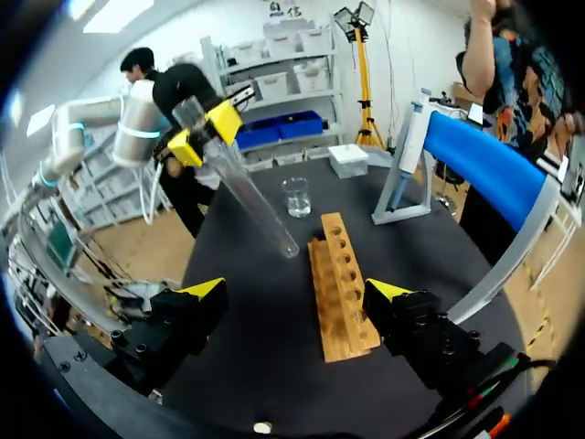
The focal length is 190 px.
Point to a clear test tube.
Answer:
(242, 198)

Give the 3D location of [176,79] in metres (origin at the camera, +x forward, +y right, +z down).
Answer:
(0.146, -0.134, -0.151)

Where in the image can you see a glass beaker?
(294, 196)

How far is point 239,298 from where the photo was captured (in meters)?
0.33

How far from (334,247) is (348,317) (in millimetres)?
115

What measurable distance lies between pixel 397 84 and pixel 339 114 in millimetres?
950

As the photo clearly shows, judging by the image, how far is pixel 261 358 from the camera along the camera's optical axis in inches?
9.37

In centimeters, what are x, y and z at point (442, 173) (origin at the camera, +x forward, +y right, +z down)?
(122.3, 120.2, -33.1)

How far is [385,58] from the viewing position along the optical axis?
1599mm

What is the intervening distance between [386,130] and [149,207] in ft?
11.31

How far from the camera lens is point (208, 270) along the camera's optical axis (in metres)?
0.40

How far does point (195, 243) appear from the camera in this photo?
474mm

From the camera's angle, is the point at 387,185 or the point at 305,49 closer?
the point at 387,185

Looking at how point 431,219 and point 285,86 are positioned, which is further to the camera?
point 285,86

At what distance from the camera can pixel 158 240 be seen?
1719 millimetres

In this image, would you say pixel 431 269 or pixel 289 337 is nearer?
pixel 289 337

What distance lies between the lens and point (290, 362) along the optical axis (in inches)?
9.01

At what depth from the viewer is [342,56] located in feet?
5.40

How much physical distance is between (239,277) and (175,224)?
1995 millimetres

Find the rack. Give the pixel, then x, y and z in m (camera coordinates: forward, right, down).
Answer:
[344, 284], at (0.237, 0.063, 0.094)

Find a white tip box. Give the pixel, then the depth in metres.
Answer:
(347, 157), 0.573 metres
